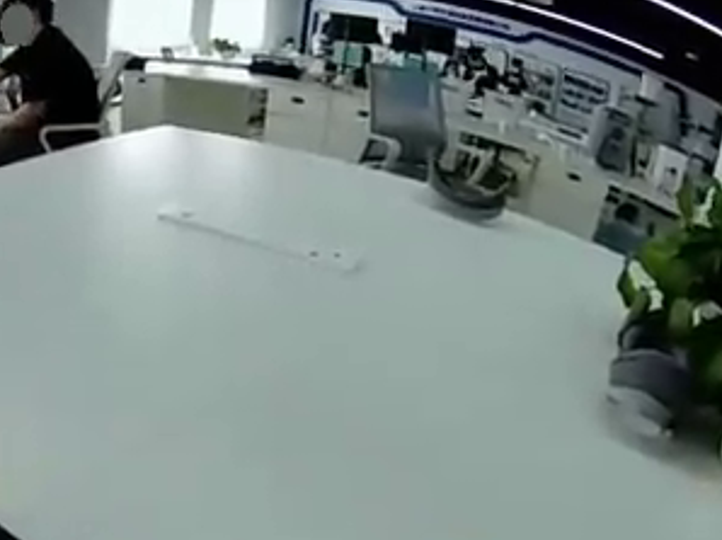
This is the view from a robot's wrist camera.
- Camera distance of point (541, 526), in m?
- 0.321 m
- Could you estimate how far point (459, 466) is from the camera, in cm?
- 36.1 cm
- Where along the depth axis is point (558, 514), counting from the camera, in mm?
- 334 mm
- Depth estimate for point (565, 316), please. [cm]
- 66.1 cm
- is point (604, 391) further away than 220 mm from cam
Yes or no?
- Yes
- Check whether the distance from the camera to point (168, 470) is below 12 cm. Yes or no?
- No
